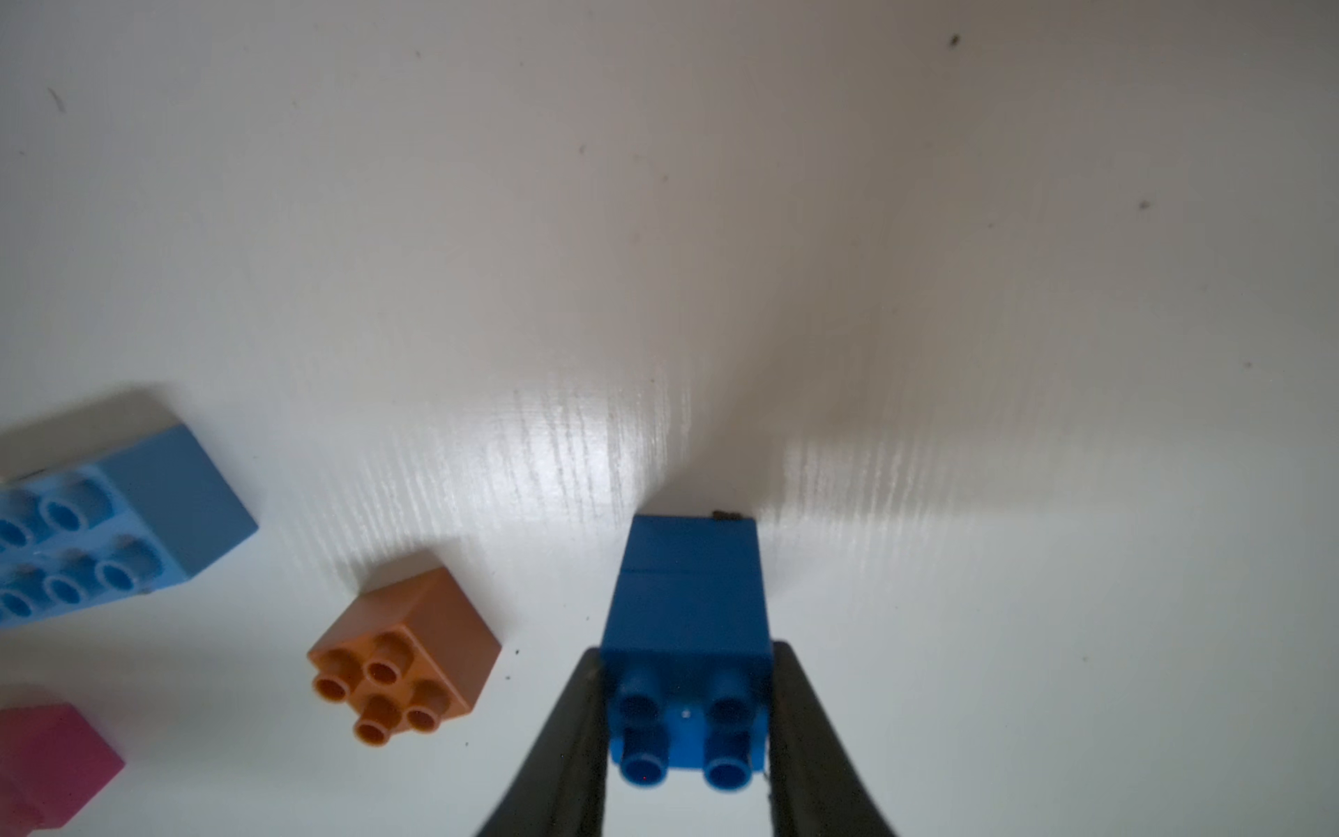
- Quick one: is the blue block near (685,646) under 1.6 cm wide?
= no
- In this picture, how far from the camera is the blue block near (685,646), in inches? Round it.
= 3
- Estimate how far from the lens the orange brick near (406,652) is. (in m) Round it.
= 0.12
